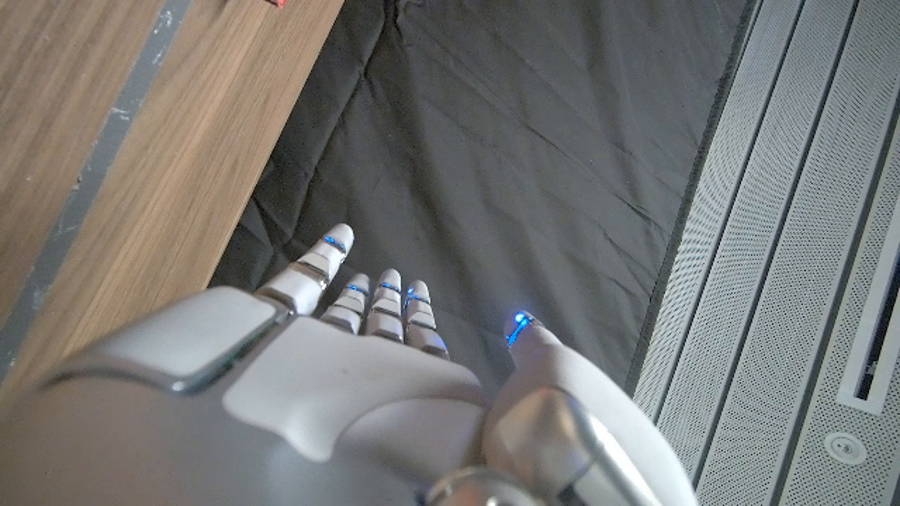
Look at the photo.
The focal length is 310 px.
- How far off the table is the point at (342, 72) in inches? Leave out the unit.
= 1.2
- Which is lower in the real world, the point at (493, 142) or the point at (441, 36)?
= point at (441, 36)
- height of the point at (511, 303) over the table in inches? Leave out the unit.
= 18.1
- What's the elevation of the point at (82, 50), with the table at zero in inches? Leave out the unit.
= 0.0
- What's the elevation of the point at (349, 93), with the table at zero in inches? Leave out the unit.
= 2.0
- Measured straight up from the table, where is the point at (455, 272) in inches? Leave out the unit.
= 13.0
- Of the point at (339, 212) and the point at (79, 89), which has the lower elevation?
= point at (79, 89)
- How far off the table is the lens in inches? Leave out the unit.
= 6.3
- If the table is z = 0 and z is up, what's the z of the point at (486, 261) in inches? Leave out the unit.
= 14.9
